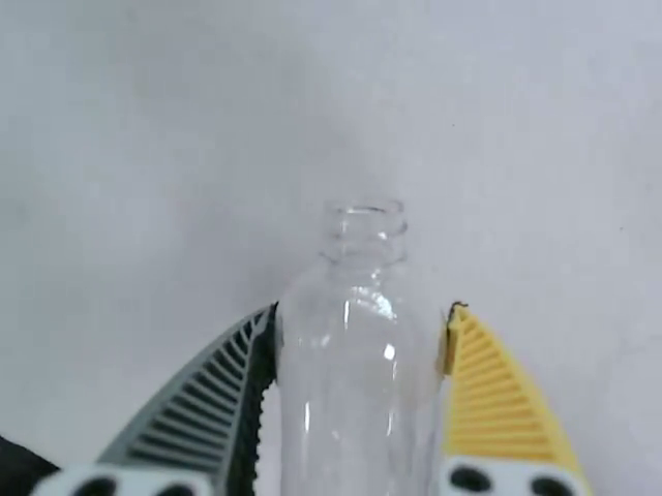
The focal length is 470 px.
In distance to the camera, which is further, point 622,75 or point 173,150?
point 173,150

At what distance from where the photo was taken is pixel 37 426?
230 mm

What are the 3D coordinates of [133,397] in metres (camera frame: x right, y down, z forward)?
(-0.091, 0.069, 0.217)

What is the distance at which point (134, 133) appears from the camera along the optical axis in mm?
196

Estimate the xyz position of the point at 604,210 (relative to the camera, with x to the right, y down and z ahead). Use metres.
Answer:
(0.098, -0.014, 0.168)

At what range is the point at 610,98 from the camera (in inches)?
6.37

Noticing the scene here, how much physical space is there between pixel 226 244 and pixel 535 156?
125 millimetres

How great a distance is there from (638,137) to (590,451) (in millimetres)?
120

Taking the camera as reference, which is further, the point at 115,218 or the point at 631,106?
the point at 115,218

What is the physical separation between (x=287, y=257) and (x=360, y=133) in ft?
0.190

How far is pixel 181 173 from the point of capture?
19.5 cm

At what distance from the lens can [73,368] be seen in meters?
0.221

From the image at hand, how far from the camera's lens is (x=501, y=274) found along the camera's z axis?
0.583 ft

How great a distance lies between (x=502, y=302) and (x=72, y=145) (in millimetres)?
190

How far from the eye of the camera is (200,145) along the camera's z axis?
192 millimetres

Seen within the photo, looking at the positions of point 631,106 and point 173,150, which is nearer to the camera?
point 631,106

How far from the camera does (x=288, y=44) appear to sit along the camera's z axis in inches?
7.03

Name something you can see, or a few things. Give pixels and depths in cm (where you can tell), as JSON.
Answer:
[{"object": "white table", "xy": [155, 124], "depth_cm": 19.4}, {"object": "uncapped clear bottle", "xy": [357, 403]}]
